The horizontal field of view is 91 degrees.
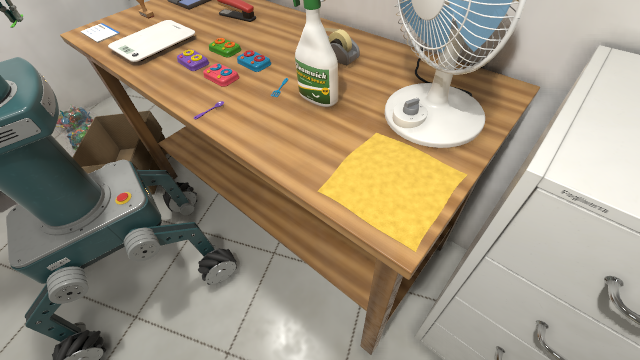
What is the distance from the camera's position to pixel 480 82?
0.767 m

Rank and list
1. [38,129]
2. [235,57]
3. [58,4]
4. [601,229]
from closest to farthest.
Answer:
[601,229] < [38,129] < [235,57] < [58,4]

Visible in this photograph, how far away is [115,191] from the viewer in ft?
3.291

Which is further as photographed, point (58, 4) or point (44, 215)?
point (58, 4)

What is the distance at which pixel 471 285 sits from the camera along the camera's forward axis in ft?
2.242

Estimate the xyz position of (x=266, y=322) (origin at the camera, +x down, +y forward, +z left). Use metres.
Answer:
(0.525, 1.161, 0.197)

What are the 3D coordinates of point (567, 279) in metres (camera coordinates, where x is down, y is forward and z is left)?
(0.158, 0.501, -0.393)

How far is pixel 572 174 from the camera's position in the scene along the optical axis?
420 millimetres

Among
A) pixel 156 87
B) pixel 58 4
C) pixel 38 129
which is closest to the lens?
pixel 38 129

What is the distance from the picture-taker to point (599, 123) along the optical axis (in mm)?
480

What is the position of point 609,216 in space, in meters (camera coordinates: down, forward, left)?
(0.046, 0.396, -0.364)

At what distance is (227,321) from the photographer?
117.1cm

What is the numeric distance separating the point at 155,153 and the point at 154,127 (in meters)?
0.235

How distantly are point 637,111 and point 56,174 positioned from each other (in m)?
1.230

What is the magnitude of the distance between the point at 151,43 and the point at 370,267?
0.987 m

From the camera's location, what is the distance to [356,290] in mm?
1011

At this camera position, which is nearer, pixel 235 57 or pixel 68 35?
pixel 235 57

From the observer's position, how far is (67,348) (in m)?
1.018

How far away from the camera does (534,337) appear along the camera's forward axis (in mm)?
650

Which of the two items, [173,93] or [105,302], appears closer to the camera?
[173,93]

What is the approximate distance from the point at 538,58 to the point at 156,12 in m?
1.224

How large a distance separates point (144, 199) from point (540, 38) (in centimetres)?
113.2

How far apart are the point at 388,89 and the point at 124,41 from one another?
82.4cm
